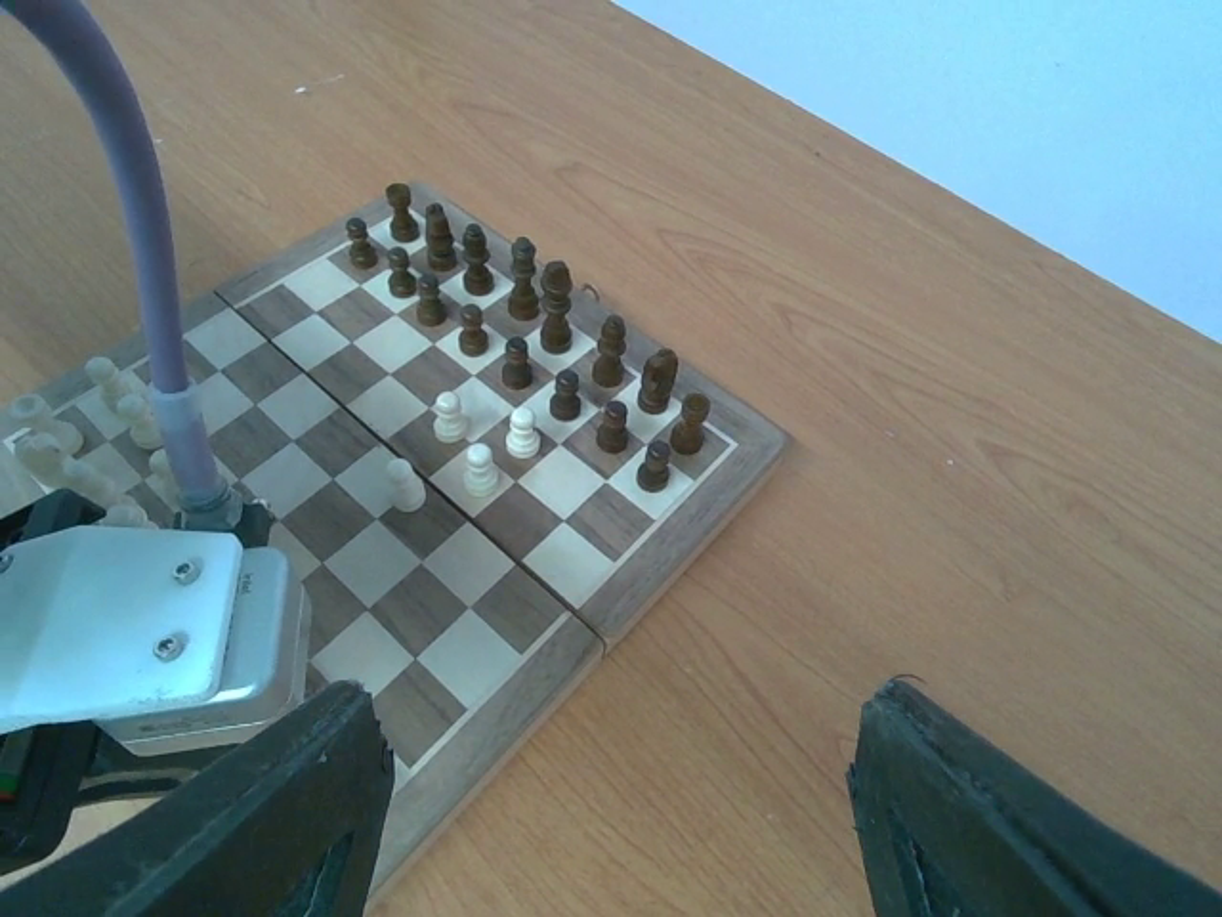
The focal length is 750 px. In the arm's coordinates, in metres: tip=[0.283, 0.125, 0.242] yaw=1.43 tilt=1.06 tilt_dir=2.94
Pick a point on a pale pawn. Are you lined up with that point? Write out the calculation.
Pale pawn: at (409, 495)
Going straight down, the gripper lands at: (558, 890)
Gap right in the image ≈ -0.076 m
Gap up in the image ≈ 0.149 m
Image right, in the arm's axes = (cos(yaw), sin(yaw)) = (cos(1.43), sin(1.43)) = (0.140, 0.990)
Image up, in the arm's axes = (-sin(yaw), cos(yaw)) = (-0.990, 0.140)
Move = gap right * image right + gap up * image up = -0.076 * (0.140, 0.990) + 0.149 * (-0.990, 0.140) = (-0.158, -0.054) m
Target = tip + move = (0.283, 0.125) + (-0.158, -0.054) = (0.125, 0.071) m
Distance to move = sqrt((-0.158)^2 + (-0.054)^2) = 0.167 m
Lined up (within 0.02 m)? 0.167 >= 0.02, so no
